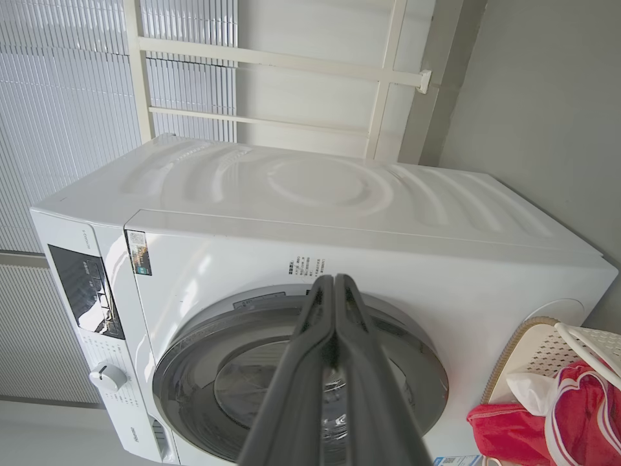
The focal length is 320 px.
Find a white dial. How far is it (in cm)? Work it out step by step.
Pixel: (107, 377)
Endpoints: (95, 366), (118, 388)
Span in the image = √((118 − 95)² + (388 − 366)²) = 32 px
True span ≈ 5.3 cm
Distance from the camera = focal length × true span ÷ span in the image = 320 × 5.3 ÷ 32 = 53.0 cm
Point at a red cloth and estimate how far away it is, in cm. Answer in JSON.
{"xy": [590, 428], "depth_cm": 40.3}
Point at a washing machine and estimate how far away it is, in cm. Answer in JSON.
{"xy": [193, 237], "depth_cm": 40.5}
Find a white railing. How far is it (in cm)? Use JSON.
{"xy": [383, 75], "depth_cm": 117.0}
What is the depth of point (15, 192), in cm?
141.1
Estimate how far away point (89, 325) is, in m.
0.485
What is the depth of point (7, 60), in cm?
114.0
